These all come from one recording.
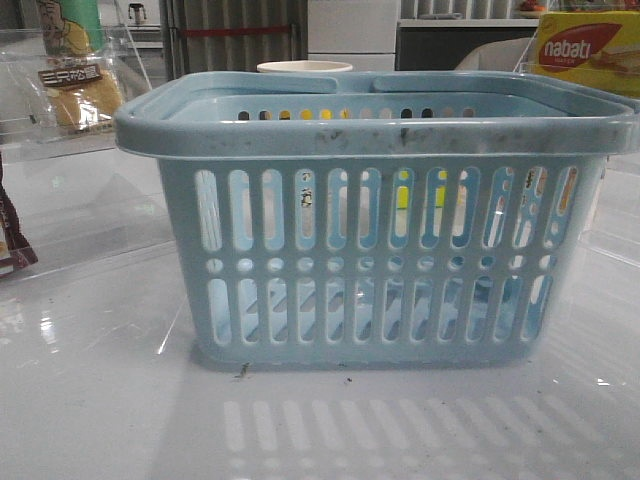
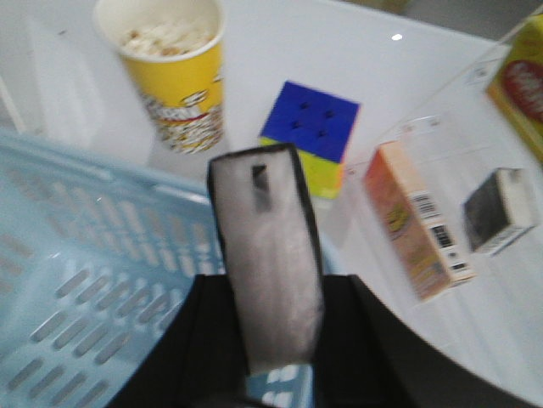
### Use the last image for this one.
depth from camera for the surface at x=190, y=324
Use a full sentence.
From the lens, the surface at x=190, y=324 is about 3.7 in away.

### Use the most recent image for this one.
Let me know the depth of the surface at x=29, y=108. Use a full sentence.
The camera depth at the surface at x=29, y=108 is 21.2 in.

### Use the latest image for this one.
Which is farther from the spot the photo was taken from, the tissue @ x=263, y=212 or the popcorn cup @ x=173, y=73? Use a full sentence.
Measured from the camera, the farther of the tissue @ x=263, y=212 and the popcorn cup @ x=173, y=73 is the popcorn cup.

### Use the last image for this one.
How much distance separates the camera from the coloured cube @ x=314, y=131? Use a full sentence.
The distance from the camera to the coloured cube @ x=314, y=131 is 17.1 in.

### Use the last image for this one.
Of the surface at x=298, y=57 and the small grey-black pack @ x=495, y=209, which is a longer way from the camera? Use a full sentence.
Seen from the camera, of the surface at x=298, y=57 and the small grey-black pack @ x=495, y=209 the further one is the surface at x=298, y=57.

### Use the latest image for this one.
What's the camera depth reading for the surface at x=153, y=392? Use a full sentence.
The image puts the surface at x=153, y=392 at a depth of 2.9 in.

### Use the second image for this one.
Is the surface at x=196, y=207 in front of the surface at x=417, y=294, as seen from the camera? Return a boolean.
True

